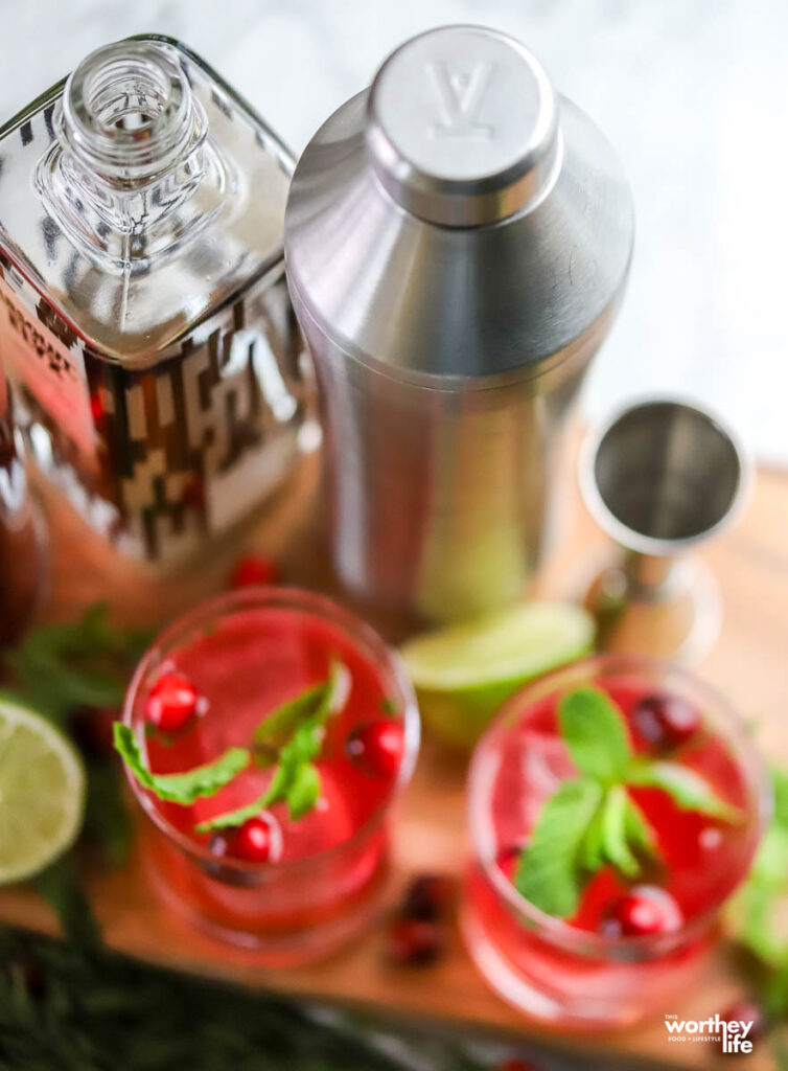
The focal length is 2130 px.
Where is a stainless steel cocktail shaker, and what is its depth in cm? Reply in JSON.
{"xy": [452, 314], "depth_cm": 52.4}
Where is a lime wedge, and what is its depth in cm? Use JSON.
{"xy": [489, 662], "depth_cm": 65.1}
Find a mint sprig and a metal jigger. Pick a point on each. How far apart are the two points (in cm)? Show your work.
Mint sprig: at (265, 750), depth ≈ 61.3 cm
Metal jigger: at (658, 524), depth ≈ 68.2 cm
Difference across the image ≈ 13.8 cm
Depth difference = 68.2 - 61.3 = 6.9 cm
Straight-line distance = sqrt(difference across the image^2 + depth difference^2) = sqrt(13.8^2 + 6.9^2) = 15.4 cm
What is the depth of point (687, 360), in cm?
77.2
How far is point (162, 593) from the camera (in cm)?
67.2
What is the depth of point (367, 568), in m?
0.654
